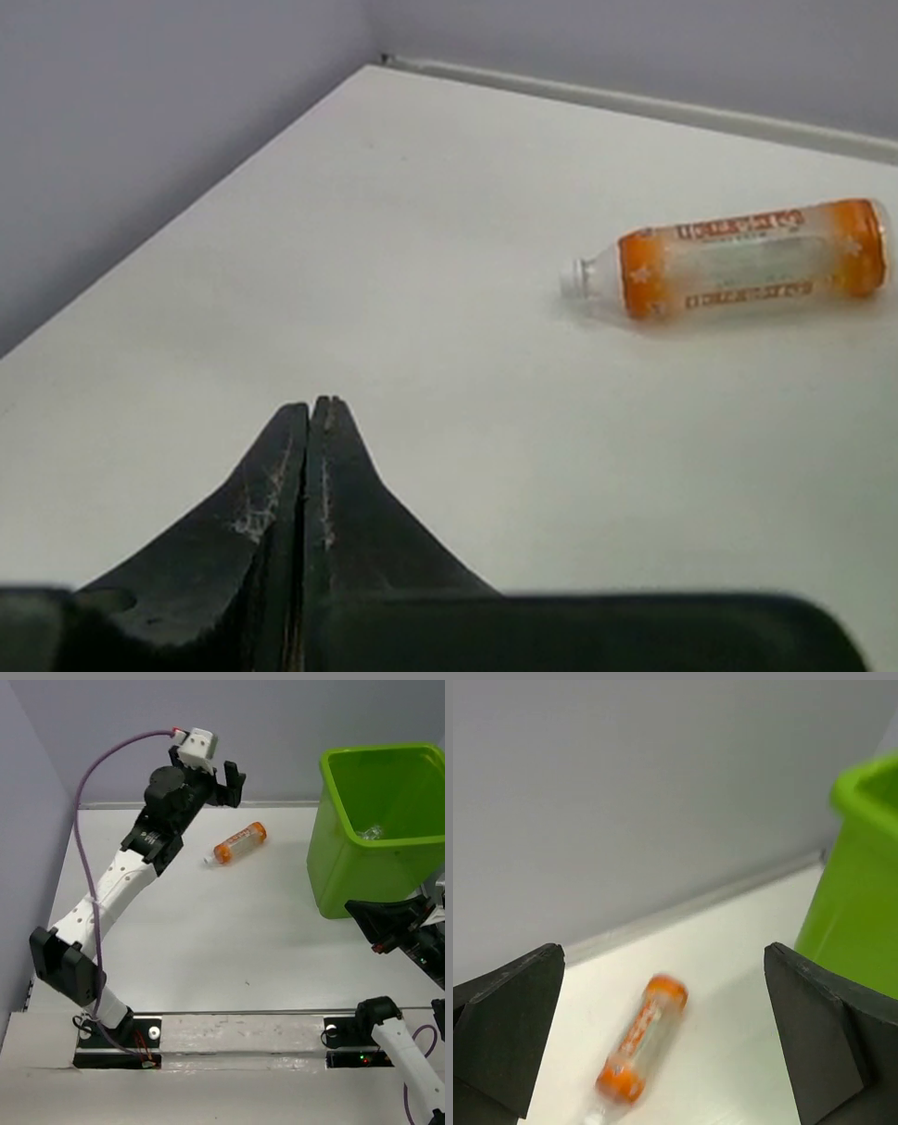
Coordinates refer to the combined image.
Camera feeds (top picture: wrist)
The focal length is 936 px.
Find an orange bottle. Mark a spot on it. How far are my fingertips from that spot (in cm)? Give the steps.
Where the fingertips would meet: at (315, 415), depth: about 14.9 cm
Orange bottle: at (746, 262), depth: about 64.3 cm
Ahead = object depth - fingertip depth = 64.3 - 14.9 = 49.4 cm
Right of the fingertips: about 28.1 cm
Down from the fingertips: about -4.1 cm
Total distance = sqrt(ahead^2 + right^2 + down^2) = sqrt(49.4^2 + 28.1^2 + (-4.1)^2) = 57.0 cm
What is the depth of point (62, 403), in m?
0.81
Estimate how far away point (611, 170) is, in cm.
83.0
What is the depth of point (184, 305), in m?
0.87
